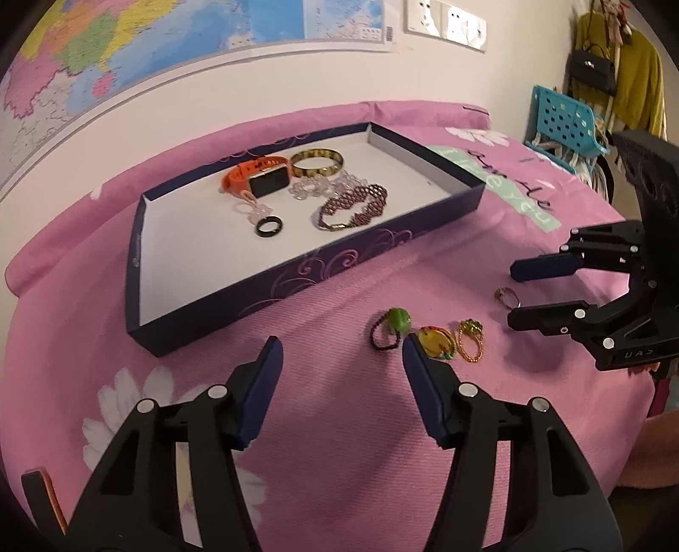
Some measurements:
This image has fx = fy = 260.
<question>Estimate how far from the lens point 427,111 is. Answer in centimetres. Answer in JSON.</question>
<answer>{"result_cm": 40.2}</answer>
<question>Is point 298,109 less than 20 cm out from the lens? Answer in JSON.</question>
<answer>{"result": false}</answer>
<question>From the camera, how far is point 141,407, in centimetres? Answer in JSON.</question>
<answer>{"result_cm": 5.7}</answer>
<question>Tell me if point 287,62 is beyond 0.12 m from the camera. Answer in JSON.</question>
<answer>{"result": true}</answer>
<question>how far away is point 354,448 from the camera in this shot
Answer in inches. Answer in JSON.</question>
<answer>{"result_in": 4.1}</answer>
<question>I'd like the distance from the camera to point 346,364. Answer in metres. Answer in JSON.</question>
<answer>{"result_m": 0.133}</answer>
